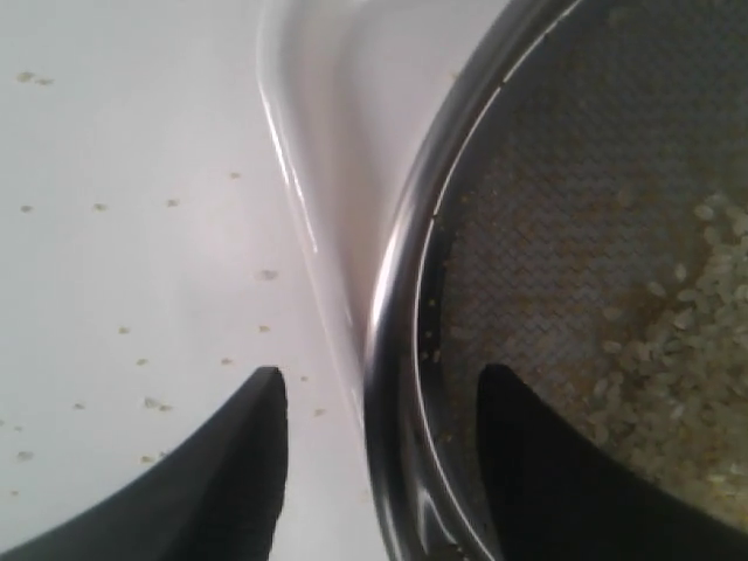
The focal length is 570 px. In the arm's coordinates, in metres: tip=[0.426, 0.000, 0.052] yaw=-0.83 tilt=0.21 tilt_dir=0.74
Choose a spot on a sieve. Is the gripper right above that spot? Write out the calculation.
Sieve: pixel (403, 303)
Going straight down, the gripper lands at: (379, 380)
Gap right in the image ≈ 0.006 m
Gap up in the image ≈ 0.018 m
Image right, in the arm's axes = (cos(yaw), sin(yaw)) = (cos(-0.83), sin(-0.83)) = (0.675, -0.738)
Image up, in the arm's axes = (-sin(yaw), cos(yaw)) = (0.738, 0.675)
Move = gap right · image right + gap up · image up = 0.006 · (0.675, -0.738) + 0.018 · (0.738, 0.675) = (0.017, 0.008) m
New position = tip + move = (0.426, 0.000) + (0.017, 0.008) = (0.443, 0.008) m
Distance to move = √(0.017² + 0.008²) = 0.019 m
Lined up (within 0.02 m)? 0.019 < 0.02, so yes
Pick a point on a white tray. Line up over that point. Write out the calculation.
White tray: pixel (310, 129)
Going straight down, the gripper lands at: (379, 380)
Gap right in the image ≈ -0.018 m
Gap up in the image ≈ 0.059 m
Image right, in the arm's axes = (cos(yaw), sin(yaw)) = (cos(-0.83), sin(-0.83)) = (0.675, -0.738)
Image up, in the arm's axes = (-sin(yaw), cos(yaw)) = (0.738, 0.675)
Move = gap right · image right + gap up · image up = -0.018 · (0.675, -0.738) + 0.059 · (0.738, 0.675) = (0.031, 0.053) m
New position = tip + move = (0.426, 0.000) + (0.031, 0.053) = (0.457, 0.053) m
Distance to move = √(0.031² + 0.053²) = 0.061 m
Already lined up (within 0.02 m)? 0.061 ≥ 0.02, so no
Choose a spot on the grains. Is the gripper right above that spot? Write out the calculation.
Grains: pixel (695, 352)
Going straight down, the gripper lands at: (379, 380)
Gap right in the image ≈ 0.075 m
Gap up in the image ≈ 0.006 m
Image right, in the arm's axes = (cos(yaw), sin(yaw)) = (cos(-0.83), sin(-0.83)) = (0.675, -0.738)
Image up, in the arm's axes = (-sin(yaw), cos(yaw)) = (0.738, 0.675)
Move = gap right · image right + gap up · image up = 0.075 · (0.675, -0.738) + 0.006 · (0.738, 0.675) = (0.055, -0.051) m
New position = tip + move = (0.426, 0.000) + (0.055, -0.051) = (0.481, -0.051) m
Distance to move = √(0.055² + (-0.051)²) = 0.075 m
Lined up (within 0.02 m)? 0.075 ≥ 0.02, so no
